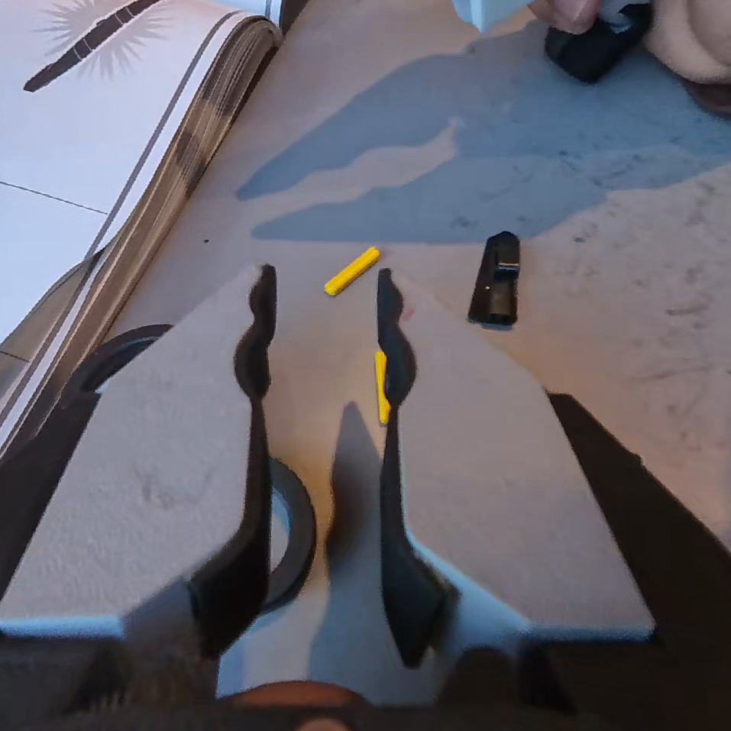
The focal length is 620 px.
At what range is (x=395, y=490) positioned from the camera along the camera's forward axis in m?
0.08

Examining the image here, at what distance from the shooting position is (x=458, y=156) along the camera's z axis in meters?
0.24

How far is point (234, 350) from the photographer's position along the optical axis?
10.2 centimetres

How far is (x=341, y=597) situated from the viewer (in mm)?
170

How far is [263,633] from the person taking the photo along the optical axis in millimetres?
165

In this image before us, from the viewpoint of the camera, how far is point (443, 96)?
250mm

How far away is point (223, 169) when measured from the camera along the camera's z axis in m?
0.23

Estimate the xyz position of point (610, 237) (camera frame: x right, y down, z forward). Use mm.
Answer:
(87, -47, 224)

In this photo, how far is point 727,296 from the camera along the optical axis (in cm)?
21.5

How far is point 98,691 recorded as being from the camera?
0.201ft
